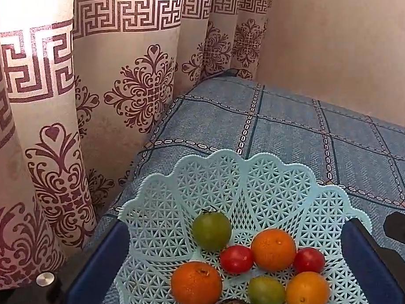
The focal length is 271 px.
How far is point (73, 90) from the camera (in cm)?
16.9
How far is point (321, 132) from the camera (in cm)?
44.1
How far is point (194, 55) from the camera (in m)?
0.49
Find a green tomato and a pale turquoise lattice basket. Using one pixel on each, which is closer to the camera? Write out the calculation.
Green tomato: at (210, 231), depth ≈ 22.1 cm
Pale turquoise lattice basket: at (192, 184), depth ≈ 25.3 cm
Compare the depths: 22.1 < 25.3
Closer to the camera: green tomato
